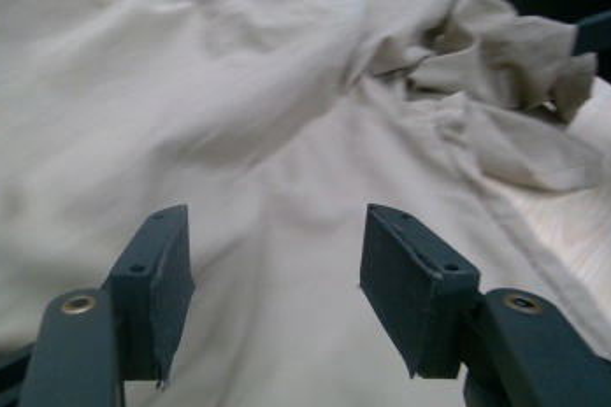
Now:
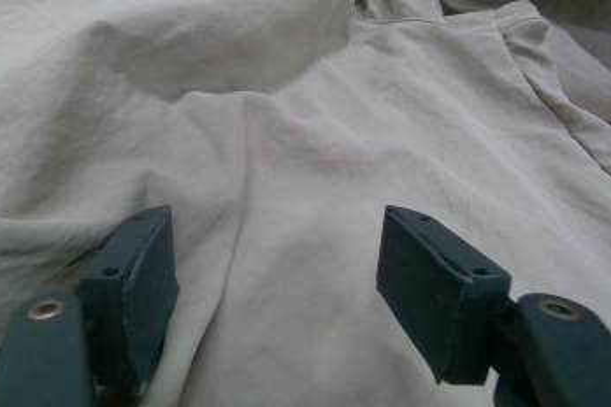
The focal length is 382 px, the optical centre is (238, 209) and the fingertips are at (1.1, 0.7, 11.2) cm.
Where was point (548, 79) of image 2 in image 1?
[466, 158]
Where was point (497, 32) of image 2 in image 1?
[431, 124]
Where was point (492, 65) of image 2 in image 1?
[426, 147]
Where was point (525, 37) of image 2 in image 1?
[451, 129]
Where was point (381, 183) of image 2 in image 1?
[343, 235]
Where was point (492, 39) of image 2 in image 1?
[426, 130]
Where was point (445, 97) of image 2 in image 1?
[393, 167]
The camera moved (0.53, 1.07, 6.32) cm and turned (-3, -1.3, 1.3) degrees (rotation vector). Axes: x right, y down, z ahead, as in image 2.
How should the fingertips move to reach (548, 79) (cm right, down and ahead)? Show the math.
Match in image 1: (466, 158)
Lens distortion: small
Corrected for the turn = (466, 158) rotated by (3, 1.3, -1.3) degrees = (479, 131)
Parallax in x = 479 − 548 = -69 px
Pixels from centre = 479 − 238 = 241 px
Depth = (focal length × move right − pixels from centre × move ahead) / parallax = (382 × 0.53 − 241 × 6.32) / (-69) = (202.46 − 1523.12) / (-69) = -1320.66 / (-69) = 19.1 cm
Right of the camera ≈ 15.7 cm
Down from the camera ≈ -6.6 cm
From the fingertips = (right, down, depth) − fingertips = (15.7, -6.6, 19.1) − (1.1, 0.7, 11.2) = (14.6, -7.3, 7.9) cm
Would the fingertips close on that exact spot? no
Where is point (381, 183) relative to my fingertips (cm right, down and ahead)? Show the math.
Match in image 1: (343, 235)
Lens distortion: small
Corrected for the turn = (343, 235) rotated by (3, 1.3, -1.3) degrees = (352, 213)
Parallax in y = 213 − 183 = 30 px
Pixels from centre = 213 − 209 = 4 px
Depth = (focal length × move down − pixels from centre × move ahead) / parallax = (382 × 1.07 − 4 × 6.32) / 30 = (408.74 − 25.28) / 30 = 383.46 / 30 = 12.8 cm
Right of the camera = (x − centre x) × depth / focal length = (381 − 238) × 12.8 / 382 = 4.8 cm
Down from the camera = (y − centre y) × depth / focal length = (183 − 209) × 12.8 / 382 = -0.9 cm
From the fingertips = (right, down, depth) − fingertips = (4.8, -0.9, 12.8) − (1.1, 0.7, 11.2) = (3.7, -1.6, 1.6) cm
Would the fingertips close on that exact spot? no
